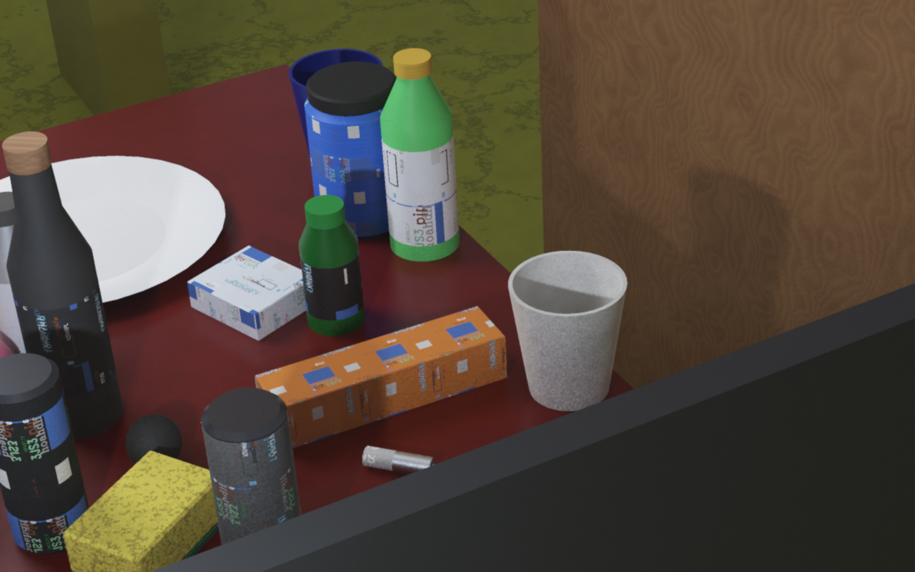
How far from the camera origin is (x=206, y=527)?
1.144 meters

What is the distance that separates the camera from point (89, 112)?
3065 millimetres

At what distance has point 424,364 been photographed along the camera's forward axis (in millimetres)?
1245

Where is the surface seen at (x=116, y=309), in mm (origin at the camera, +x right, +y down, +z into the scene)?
(-278, 19, 1392)

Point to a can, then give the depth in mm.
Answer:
(250, 462), 1040 mm

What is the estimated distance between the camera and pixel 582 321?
3.917 ft

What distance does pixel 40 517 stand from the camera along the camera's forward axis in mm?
1126

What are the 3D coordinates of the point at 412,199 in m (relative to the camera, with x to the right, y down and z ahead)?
(-0.037, -0.071, 1.398)

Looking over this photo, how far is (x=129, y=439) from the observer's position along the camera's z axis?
1.199 metres

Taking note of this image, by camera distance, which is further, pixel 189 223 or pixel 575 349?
pixel 189 223

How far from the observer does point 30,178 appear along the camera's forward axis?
1.149 m

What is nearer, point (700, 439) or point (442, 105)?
point (700, 439)

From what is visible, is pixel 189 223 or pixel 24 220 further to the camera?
pixel 189 223

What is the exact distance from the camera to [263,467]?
3.427 feet

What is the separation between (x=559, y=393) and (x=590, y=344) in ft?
0.169

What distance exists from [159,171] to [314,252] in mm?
303

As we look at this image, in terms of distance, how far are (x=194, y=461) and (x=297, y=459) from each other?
7.4cm

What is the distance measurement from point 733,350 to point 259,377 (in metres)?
0.654
